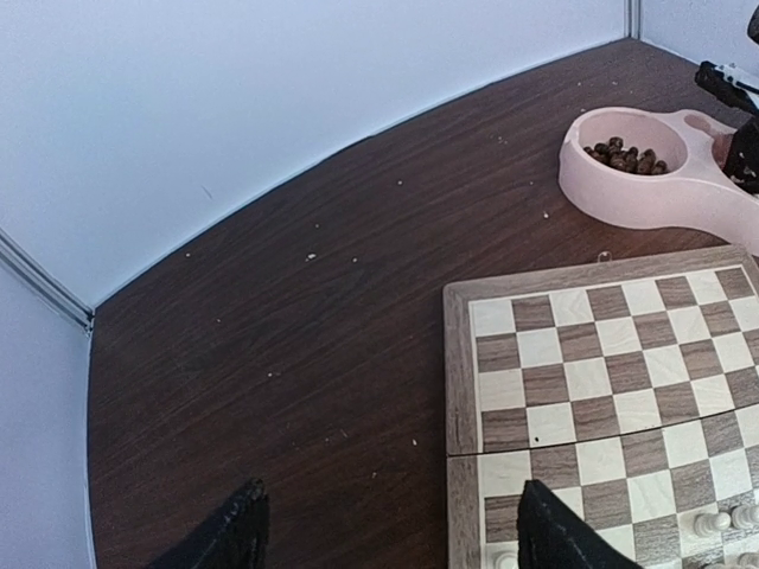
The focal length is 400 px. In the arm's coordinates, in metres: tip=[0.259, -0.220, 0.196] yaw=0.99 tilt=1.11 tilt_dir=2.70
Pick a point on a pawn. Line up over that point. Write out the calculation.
Pawn: pixel (707, 524)
Spot straight below the gripper: (459, 538)
Gap right in the image ≈ 0.157 m
Gap up in the image ≈ -0.022 m (measured in the arm's xy plane; from this camera angle, the point appears above the landing spot)
Image right, in the arm's axes = (cos(yaw), sin(yaw)) = (cos(0.99), sin(0.99)) = (0.549, 0.836)
Image up, in the arm's axes = (-sin(yaw), cos(yaw)) = (-0.836, 0.549)
Move = gap right · image right + gap up · image up = 0.157 · (0.549, 0.836) + (-0.022) · (-0.836, 0.549) = (0.105, 0.119) m
Target = tip + move = (0.259, -0.220) + (0.105, 0.119) = (0.364, -0.101) m
Length of the move = √(0.105² + 0.119²) = 0.159 m
Lined up already (within 0.02 m)? 0.159 ≥ 0.02, so no
